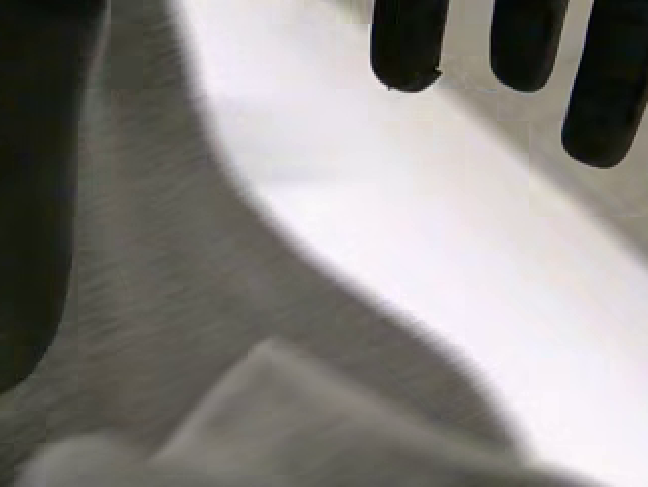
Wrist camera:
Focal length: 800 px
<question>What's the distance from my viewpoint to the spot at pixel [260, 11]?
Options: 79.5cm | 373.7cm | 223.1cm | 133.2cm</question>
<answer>79.5cm</answer>
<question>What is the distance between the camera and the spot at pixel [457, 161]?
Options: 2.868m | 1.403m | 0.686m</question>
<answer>0.686m</answer>
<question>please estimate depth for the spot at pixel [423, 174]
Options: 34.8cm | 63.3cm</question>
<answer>63.3cm</answer>
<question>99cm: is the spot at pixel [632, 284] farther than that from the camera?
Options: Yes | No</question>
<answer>No</answer>
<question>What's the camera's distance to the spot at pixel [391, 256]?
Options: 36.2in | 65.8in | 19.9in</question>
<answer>19.9in</answer>
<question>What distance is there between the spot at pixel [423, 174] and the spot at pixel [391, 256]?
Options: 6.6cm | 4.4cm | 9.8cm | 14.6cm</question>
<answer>14.6cm</answer>
